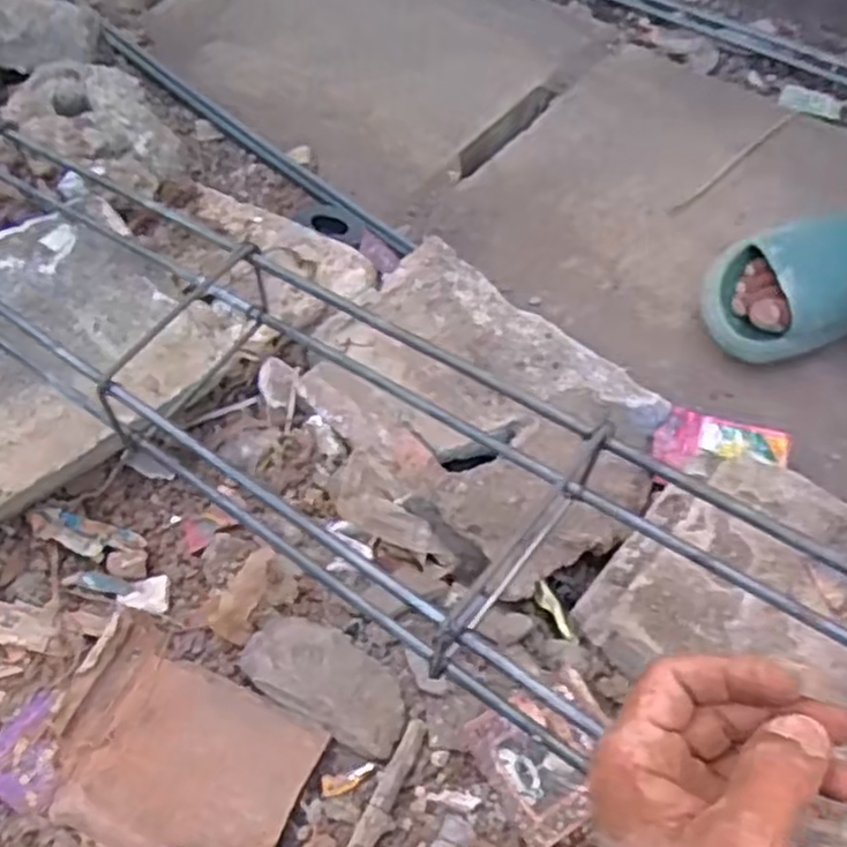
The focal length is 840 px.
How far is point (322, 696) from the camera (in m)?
0.553
